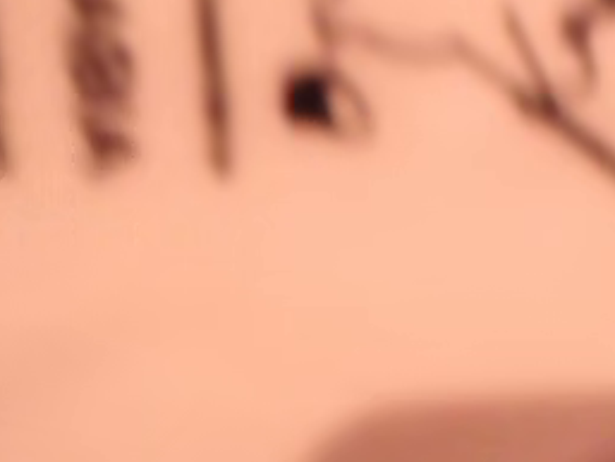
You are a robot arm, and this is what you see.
**Distance of the surface at 501,283 from the lens, in cm?**
6.4 centimeters

**What's the range from the camera to the surface at 532,405, in cm?**
6.4 centimeters

**Taking depth into account, what's the distance between the surface at 242,302 and the surface at 501,283, in cm?**
1.5 centimeters

**depth from camera for the surface at 245,405
Use cm.**
6.5 centimeters

